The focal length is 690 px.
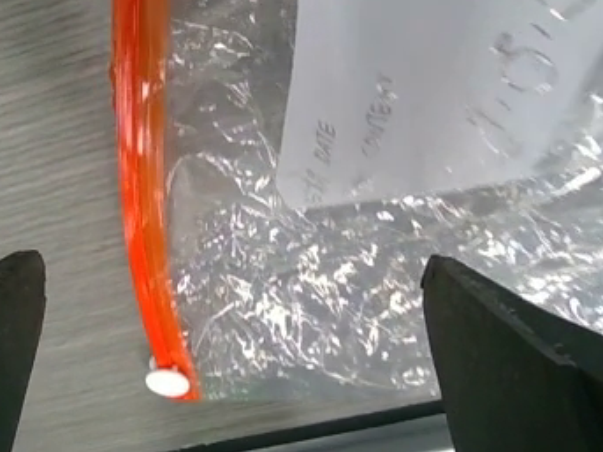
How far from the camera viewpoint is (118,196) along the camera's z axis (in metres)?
0.196

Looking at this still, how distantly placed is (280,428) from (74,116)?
0.170m

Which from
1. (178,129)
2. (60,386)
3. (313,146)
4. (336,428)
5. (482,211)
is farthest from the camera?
(336,428)

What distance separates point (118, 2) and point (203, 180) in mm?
59

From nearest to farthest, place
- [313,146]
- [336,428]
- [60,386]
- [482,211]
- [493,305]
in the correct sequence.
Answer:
[493,305] < [313,146] < [482,211] < [60,386] < [336,428]

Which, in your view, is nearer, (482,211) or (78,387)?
(482,211)

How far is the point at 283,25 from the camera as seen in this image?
6.41 inches

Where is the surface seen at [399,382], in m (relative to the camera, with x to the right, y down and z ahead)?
(0.037, 0.060, 0.274)

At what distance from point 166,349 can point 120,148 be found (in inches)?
3.27

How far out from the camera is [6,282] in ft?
0.397

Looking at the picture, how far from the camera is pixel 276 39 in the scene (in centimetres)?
16.5

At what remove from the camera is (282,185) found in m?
0.167

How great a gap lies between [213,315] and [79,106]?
91 mm

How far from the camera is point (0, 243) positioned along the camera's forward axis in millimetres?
204

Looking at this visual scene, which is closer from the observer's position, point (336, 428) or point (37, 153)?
point (37, 153)

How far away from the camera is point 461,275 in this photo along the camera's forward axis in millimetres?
130

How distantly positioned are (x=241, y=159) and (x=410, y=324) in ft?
0.306

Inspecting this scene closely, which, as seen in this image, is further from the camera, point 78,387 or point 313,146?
point 78,387

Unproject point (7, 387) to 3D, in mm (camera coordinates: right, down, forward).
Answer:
(-54, 30, 123)

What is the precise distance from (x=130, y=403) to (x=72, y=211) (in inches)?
4.07

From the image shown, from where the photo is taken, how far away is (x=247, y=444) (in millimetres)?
305

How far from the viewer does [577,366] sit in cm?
8.8

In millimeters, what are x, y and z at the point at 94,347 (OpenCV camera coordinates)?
(-74, 43, 243)
